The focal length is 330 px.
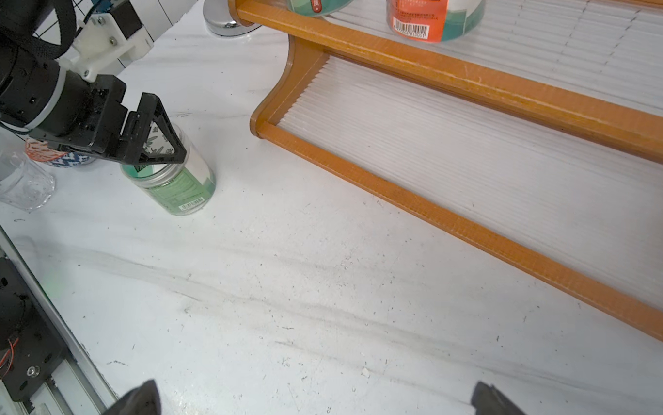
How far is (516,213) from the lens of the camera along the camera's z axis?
14.31 inches

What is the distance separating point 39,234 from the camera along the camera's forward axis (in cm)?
45.7

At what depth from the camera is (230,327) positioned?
35.4 cm

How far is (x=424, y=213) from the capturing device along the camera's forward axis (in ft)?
1.196

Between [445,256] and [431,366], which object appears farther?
[445,256]

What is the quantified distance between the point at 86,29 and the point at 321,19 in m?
0.203

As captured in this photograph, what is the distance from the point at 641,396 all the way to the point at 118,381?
1.639 feet

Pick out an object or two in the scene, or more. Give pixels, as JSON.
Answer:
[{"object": "clear glass", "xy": [5, 175]}]

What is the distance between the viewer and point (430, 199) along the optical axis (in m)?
0.385

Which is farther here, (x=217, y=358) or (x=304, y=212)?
(x=304, y=212)

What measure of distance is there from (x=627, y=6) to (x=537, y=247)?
198 mm

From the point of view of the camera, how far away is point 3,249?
45.3 cm

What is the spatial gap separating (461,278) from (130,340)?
37.8 cm

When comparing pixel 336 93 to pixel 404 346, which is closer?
pixel 404 346

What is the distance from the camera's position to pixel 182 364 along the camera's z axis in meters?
0.343

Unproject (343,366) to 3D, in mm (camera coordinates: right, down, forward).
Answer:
(11, 148, 320)

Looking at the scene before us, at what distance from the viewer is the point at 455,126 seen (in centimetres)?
42.9

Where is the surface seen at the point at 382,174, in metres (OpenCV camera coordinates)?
(0.062, -0.038, 0.412)
